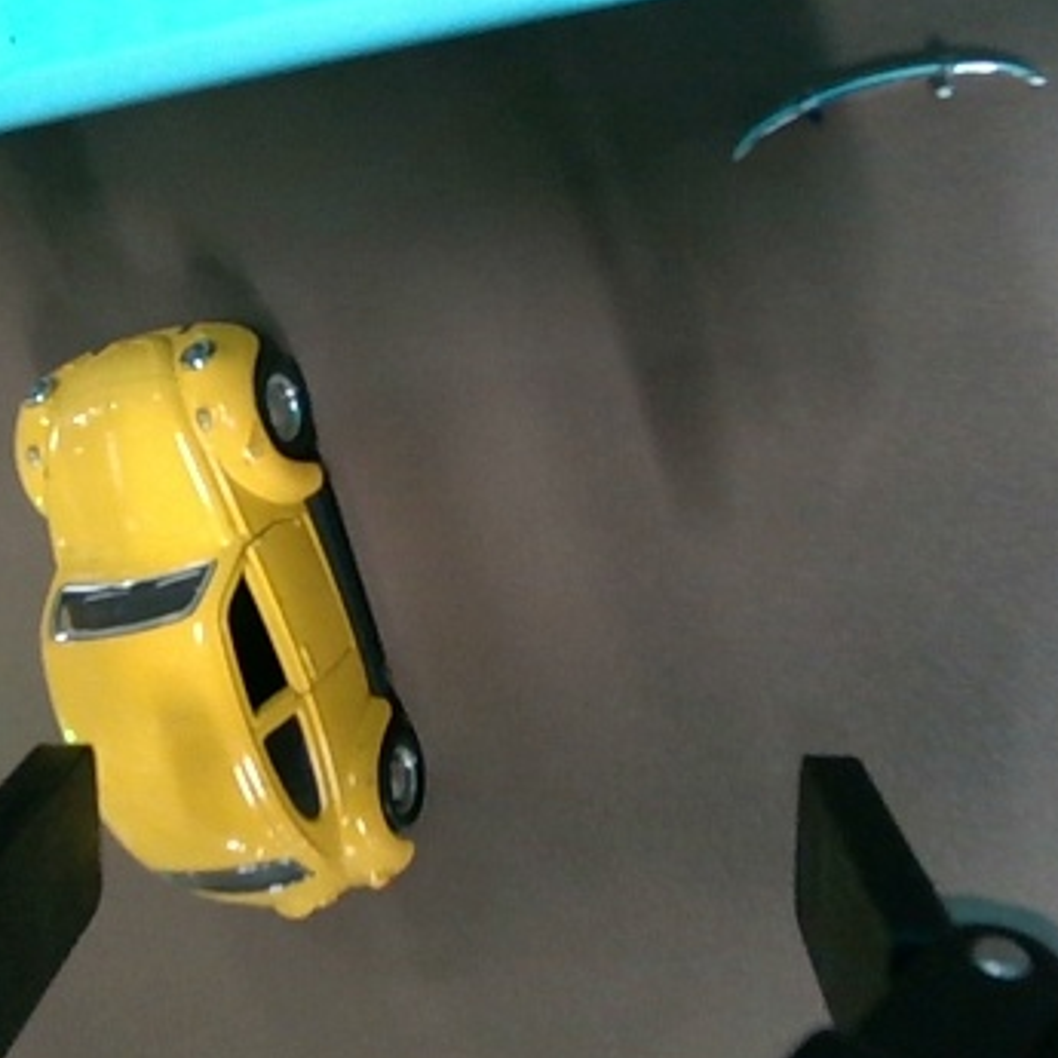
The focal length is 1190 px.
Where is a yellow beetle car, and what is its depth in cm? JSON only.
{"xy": [213, 636], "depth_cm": 18.2}
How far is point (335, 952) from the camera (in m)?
0.232
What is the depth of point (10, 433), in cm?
22.1
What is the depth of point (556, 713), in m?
0.207
